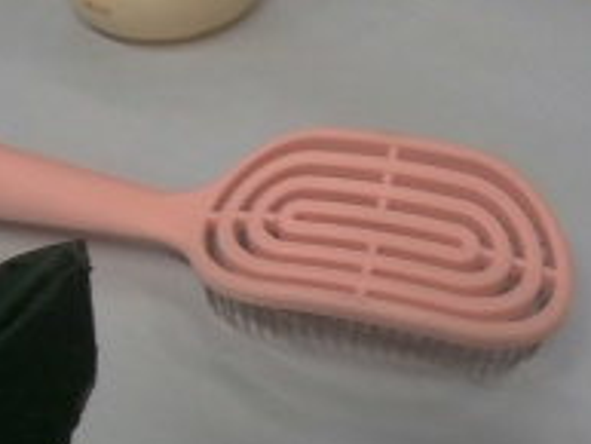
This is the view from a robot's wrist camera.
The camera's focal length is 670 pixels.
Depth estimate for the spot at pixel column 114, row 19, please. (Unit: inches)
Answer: Roughly 12.3 inches from the viewpoint.
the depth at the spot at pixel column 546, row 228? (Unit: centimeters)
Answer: Depth: 20.5 centimeters.
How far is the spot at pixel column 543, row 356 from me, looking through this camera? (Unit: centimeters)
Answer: It's about 20.7 centimeters away.
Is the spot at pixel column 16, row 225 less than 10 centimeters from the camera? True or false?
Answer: false
